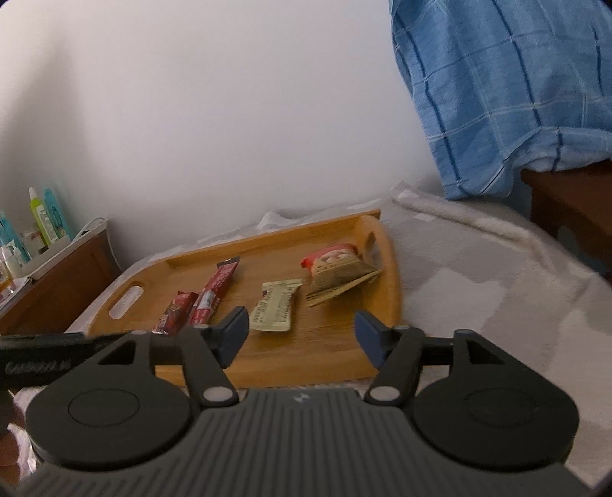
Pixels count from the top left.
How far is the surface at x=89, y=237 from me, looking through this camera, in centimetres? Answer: 58.0 centimetres.
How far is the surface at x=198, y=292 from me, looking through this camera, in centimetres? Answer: 33.9 centimetres.
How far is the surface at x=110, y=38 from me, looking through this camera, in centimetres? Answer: 44.3 centimetres.
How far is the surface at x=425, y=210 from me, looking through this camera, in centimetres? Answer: 39.9 centimetres.
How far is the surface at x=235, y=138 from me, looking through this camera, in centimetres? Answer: 54.8 centimetres.
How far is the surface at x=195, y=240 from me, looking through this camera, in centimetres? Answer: 66.0 centimetres.
